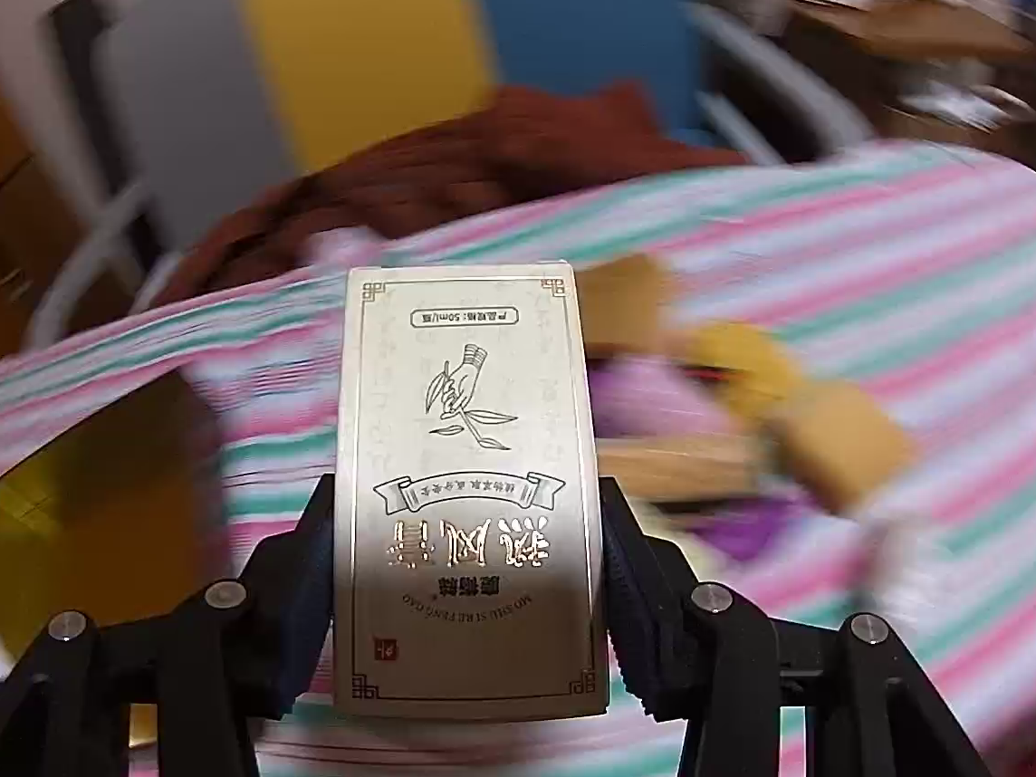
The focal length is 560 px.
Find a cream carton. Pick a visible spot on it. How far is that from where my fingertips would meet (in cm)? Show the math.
Where the fingertips would meet: pixel (471, 494), depth ≈ 12.9 cm
Cream carton: pixel (468, 485), depth ≈ 10.3 cm
Forward = object depth - fingertip depth = 10.3 - 12.9 = -2.6 cm
Right of the fingertips ≈ -0.1 cm
Down from the fingertips ≈ -0.9 cm
Straight-line distance = sqrt(forward^2 + right^2 + down^2) = sqrt((-2.6)^2 + (-0.1)^2 + (-0.9)^2) = 2.8 cm
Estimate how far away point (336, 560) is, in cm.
9.7
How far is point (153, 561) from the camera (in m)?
0.34
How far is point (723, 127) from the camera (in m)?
0.89
